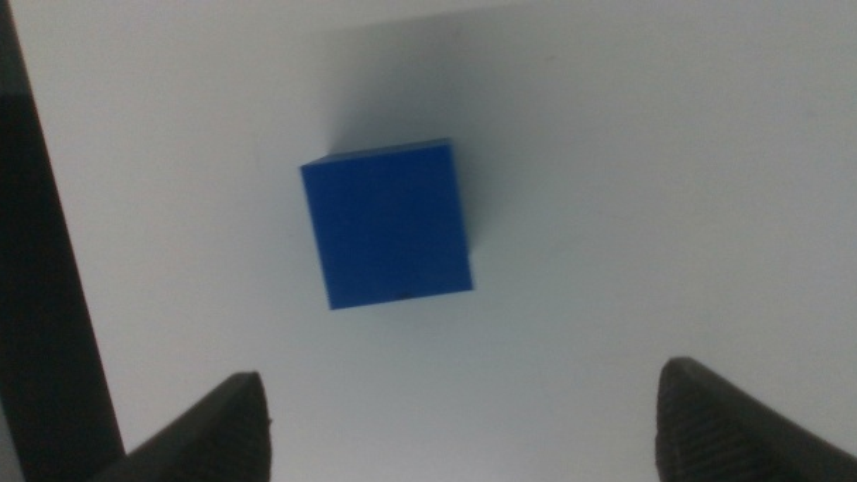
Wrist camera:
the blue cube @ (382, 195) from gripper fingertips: 100 millimeters
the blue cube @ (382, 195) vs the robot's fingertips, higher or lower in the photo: higher
